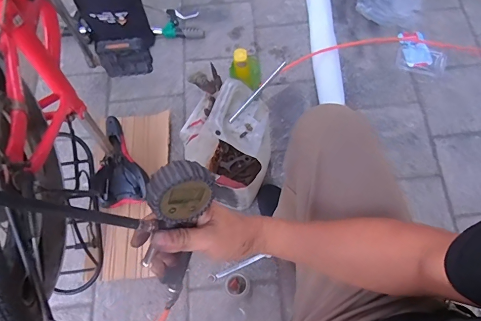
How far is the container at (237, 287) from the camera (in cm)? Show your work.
Edges: (224, 285), (250, 285)
Actual size ≈ 6.6 cm
Size in pixels = 250 - 224 = 26 px
Focal length ≈ 350 px
Depth = focal length × actual size / size in pixels = 350 × 6.6 / 26 = 88.8 cm
